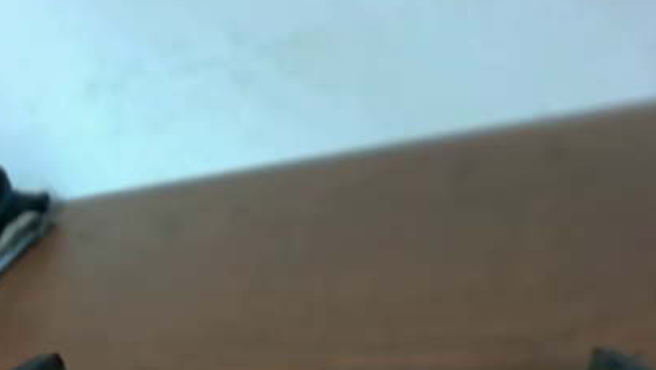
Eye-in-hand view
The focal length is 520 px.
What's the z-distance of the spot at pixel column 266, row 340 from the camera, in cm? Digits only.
37.5
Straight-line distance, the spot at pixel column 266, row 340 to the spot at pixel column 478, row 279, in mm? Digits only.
160
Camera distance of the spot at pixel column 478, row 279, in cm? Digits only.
37.8
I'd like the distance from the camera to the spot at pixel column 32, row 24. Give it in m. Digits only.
0.624
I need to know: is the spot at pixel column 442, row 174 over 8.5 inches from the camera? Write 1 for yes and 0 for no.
1
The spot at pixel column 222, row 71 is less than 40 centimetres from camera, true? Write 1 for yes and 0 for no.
0
